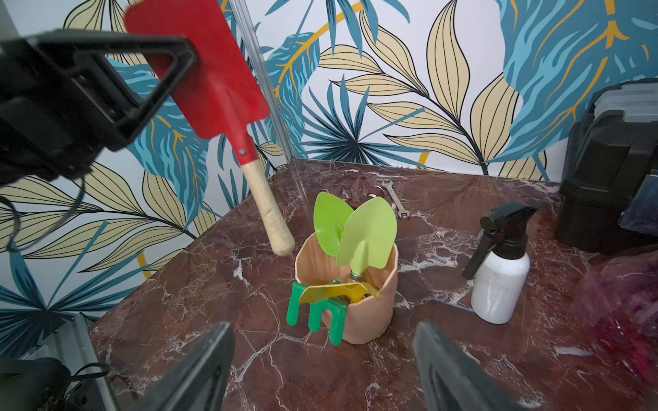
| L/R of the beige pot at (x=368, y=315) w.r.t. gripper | Right |
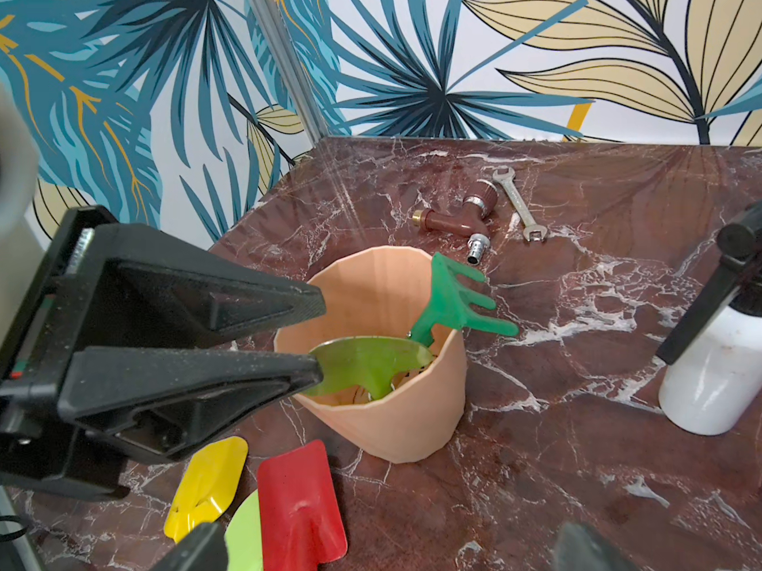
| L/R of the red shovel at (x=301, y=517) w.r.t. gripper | Left |
